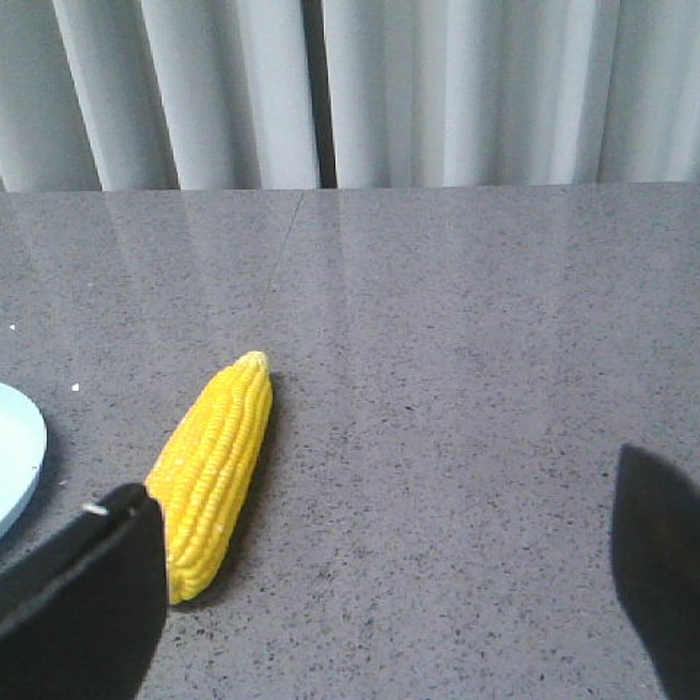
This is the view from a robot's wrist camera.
Are my fingertips within 16 cm of the corn? Yes or no? -> No.
